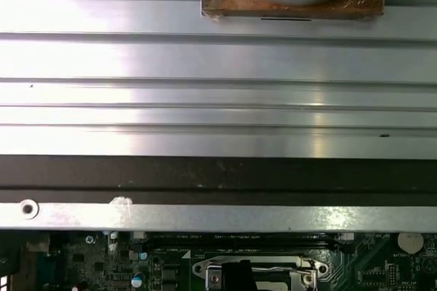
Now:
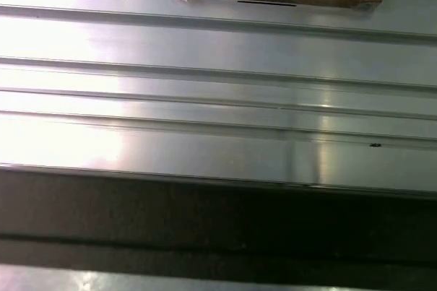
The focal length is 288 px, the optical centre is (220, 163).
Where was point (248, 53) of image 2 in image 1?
[271, 62]
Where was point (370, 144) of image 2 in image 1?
[380, 135]
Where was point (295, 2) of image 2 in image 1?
[310, 17]
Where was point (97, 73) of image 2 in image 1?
[142, 85]
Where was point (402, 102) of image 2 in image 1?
[404, 98]
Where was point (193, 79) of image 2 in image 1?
[225, 87]
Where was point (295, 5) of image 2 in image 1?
[310, 20]
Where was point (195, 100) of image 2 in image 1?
[227, 105]
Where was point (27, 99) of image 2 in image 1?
[82, 111]
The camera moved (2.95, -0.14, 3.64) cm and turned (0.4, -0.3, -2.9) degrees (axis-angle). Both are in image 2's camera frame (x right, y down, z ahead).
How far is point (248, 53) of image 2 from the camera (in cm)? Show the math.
Match in image 1: (271, 62)
Lens distortion: small
Without the rotation = (271, 62) rotated by (-0.4, 0.3, 2.9) degrees = (277, 67)
Parallax in x = 277 − 248 = 29 px
Pixels from centre = 277 − 220 = 57 px
Depth = (focal length × move right − pixels from centre × move ahead) / parallax = (288 × 2.95 − 57 × 3.64) / 29 = (849.6 − 207.48) / 29 = 642.12 / 29 = 22.1 cm
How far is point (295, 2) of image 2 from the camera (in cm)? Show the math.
Match in image 1: (310, 17)
Lens distortion: small
Without the rotation = (310, 17) rotated by (-0.4, 0.3, 2.9) degrees = (319, 24)
Parallax in x = 319 − 295 = 24 px
Pixels from centre = 319 − 220 = 99 px
Depth = (focal length × move right − pixels from centre × move ahead) / parallax = (288 × 2.95 − 99 × 3.64) / 24 = (849.6 − 360.36) / 24 = 489.24 / 24 = 20.4 cm
